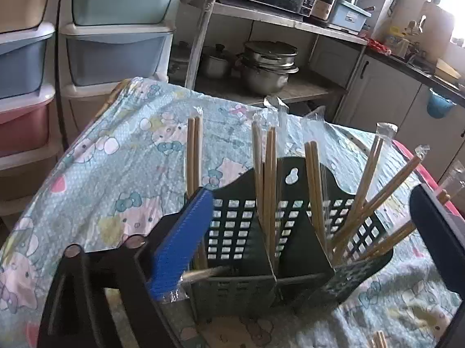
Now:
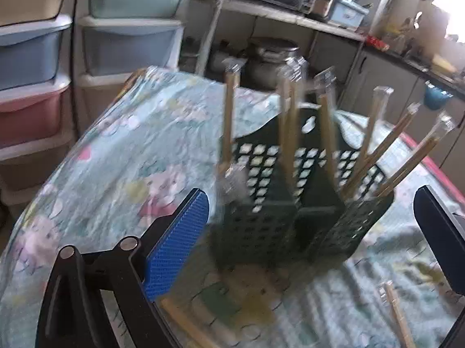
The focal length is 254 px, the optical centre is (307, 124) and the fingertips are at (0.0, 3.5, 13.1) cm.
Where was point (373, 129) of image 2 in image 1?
[374, 169]
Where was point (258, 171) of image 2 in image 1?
[233, 224]
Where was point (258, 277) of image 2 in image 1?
[238, 331]
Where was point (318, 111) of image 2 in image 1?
[304, 159]
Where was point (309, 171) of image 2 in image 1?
[293, 222]
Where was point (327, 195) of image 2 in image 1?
[314, 254]
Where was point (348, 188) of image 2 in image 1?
[339, 237]
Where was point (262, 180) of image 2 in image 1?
[239, 235]
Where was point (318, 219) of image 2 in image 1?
[302, 281]
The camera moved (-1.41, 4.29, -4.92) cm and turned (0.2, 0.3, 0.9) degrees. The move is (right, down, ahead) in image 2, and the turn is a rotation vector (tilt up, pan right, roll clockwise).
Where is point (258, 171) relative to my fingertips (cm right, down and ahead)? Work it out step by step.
Match in image 1: (233, 224)
Lens distortion: too large to triangulate
Estimated depth ≈ 26.2 cm
Right of the camera ≈ -5.1 cm
Down from the camera ≈ 5.0 cm
From the fingertips = (right, down, depth) - fingertips = (-5.1, 5.0, 26.2) - (0.0, 3.5, 13.1) = (-5.1, 1.5, 13.1) cm
If I closed now, would that point be between the fingertips? no
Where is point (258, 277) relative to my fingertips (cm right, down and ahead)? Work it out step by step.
Match in image 1: (238, 331)
Lens distortion: too large to triangulate
Estimated depth ≈ 22.8 cm
Right of the camera ≈ -5.1 cm
Down from the camera ≈ 16.2 cm
From the fingertips = (right, down, depth) - fingertips = (-5.1, 16.2, 22.8) - (0.0, 3.5, 13.1) = (-5.1, 12.7, 9.7) cm
If I closed now, would that point be between the fingertips? no
